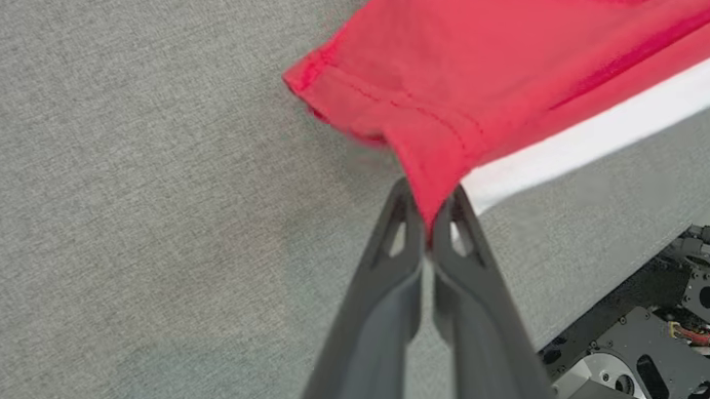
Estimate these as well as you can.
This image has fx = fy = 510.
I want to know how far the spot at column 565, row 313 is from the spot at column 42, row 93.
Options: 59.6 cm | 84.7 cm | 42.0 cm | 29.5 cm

29.5 cm

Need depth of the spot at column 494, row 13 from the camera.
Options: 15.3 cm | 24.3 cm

24.3 cm

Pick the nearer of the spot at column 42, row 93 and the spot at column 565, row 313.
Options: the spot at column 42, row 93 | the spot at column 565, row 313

the spot at column 42, row 93

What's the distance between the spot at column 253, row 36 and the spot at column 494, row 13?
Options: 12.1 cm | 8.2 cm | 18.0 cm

12.1 cm

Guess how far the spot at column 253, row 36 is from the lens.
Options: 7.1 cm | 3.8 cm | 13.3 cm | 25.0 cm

25.0 cm

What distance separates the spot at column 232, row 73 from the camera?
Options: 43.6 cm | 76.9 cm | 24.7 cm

24.7 cm

